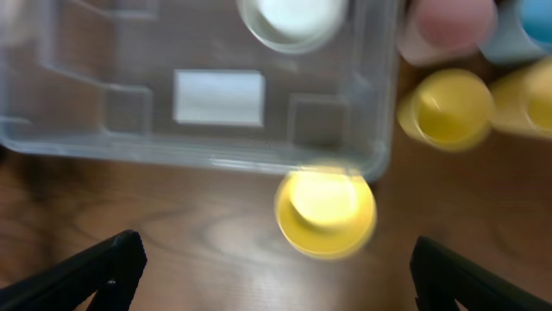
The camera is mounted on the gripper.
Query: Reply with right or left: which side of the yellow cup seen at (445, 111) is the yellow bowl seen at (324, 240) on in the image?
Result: left
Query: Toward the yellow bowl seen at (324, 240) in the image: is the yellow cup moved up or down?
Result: down
